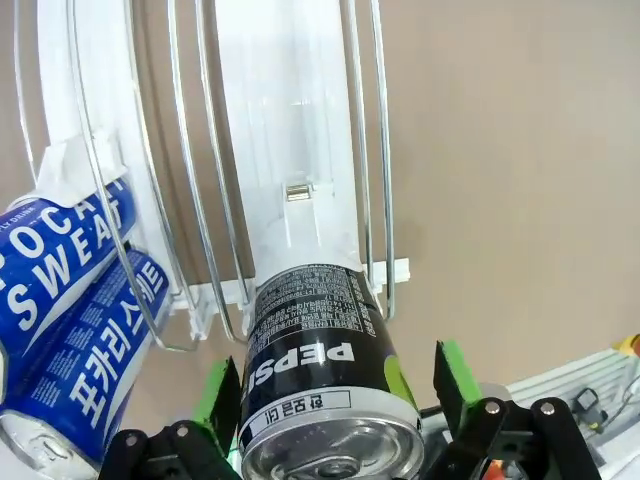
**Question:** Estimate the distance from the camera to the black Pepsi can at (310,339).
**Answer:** 12.2cm

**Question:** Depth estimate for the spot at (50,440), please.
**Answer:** 8.9cm

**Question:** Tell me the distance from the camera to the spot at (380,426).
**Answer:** 9.7cm

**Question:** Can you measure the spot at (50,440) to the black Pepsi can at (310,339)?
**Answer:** 10.5cm

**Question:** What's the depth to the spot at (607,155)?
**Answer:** 21.5cm

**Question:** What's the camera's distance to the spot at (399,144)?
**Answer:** 20.1cm

